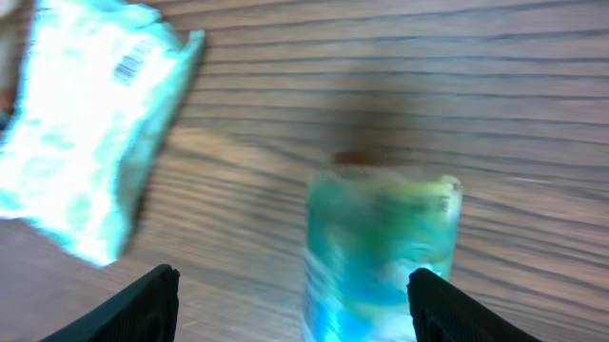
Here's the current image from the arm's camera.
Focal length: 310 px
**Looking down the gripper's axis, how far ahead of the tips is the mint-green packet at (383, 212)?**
2.0 centimetres

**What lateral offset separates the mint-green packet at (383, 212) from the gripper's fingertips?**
2.9 centimetres to the right

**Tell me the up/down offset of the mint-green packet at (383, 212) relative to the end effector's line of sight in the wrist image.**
1.3 centimetres up

